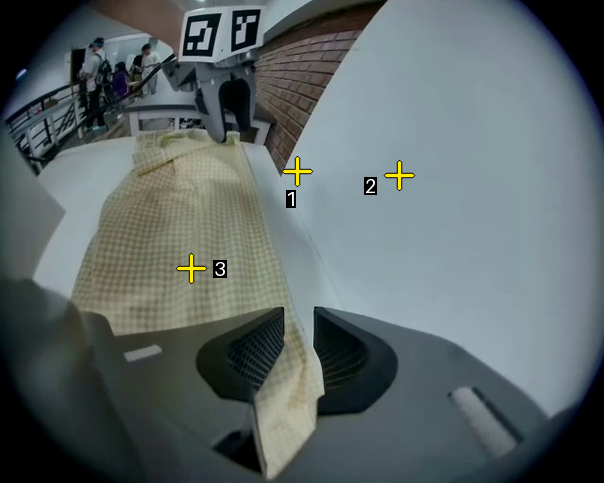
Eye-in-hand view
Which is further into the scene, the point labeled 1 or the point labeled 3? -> the point labeled 1
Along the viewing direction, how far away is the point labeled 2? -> 10.4 cm
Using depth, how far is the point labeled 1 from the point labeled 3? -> 20.9 cm
